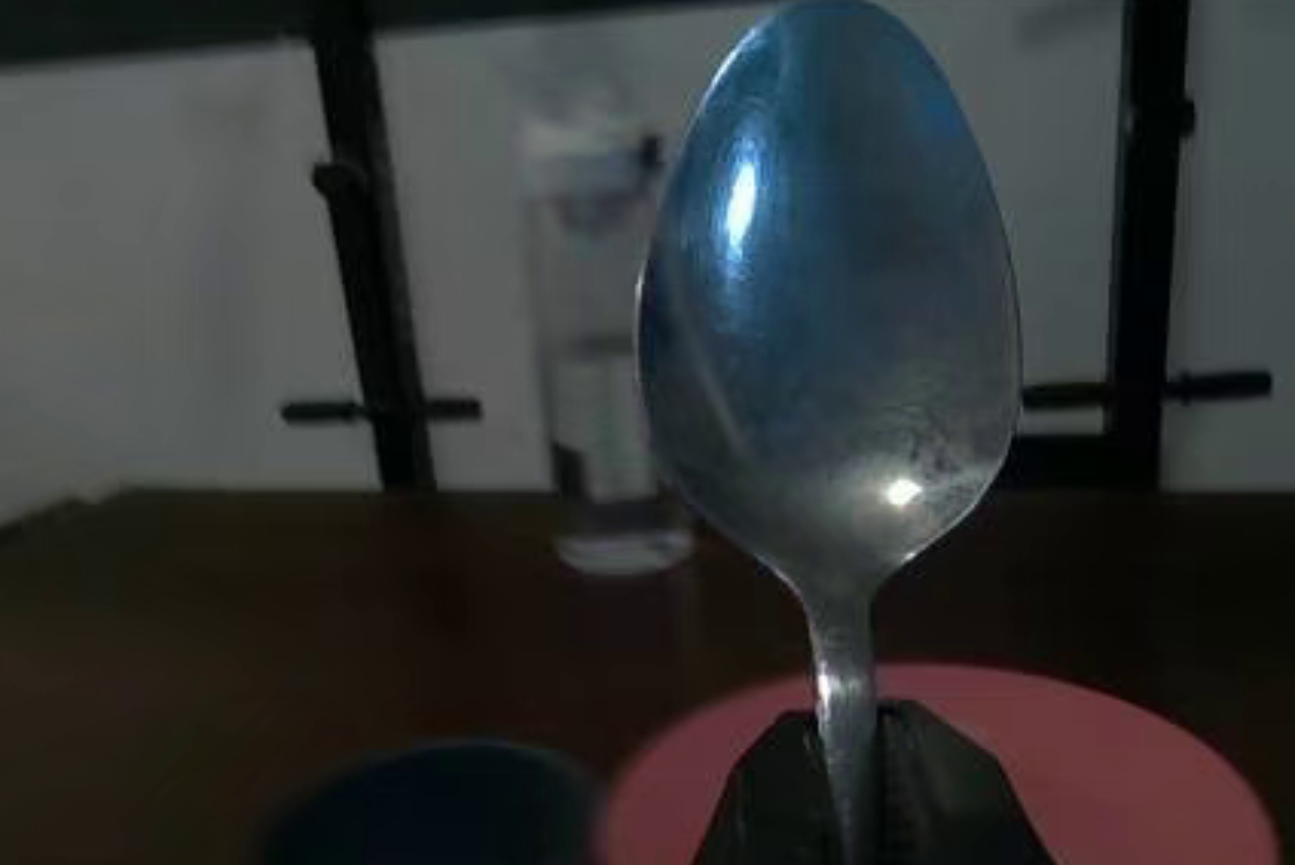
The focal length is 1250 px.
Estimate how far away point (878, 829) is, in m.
0.094
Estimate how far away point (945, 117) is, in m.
0.134
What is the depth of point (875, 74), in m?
0.130
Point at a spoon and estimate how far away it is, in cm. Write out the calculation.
Location: (829, 331)
Edges: (670, 473), (994, 473)
Apparent span = 994 - 670 = 324 px
Physical span ≈ 3.4 cm
Depth = focal length · physical span / apparent span = 1250 · 3.4 / 324 = 13.1 cm
